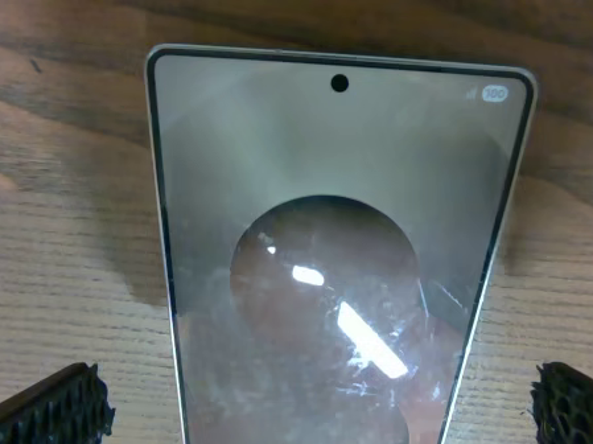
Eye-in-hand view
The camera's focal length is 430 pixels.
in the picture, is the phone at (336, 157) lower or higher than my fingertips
higher
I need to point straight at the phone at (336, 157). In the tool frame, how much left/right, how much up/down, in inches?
right by 0.2 inches / up by 1.8 inches
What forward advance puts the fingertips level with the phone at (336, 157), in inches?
0.9 inches
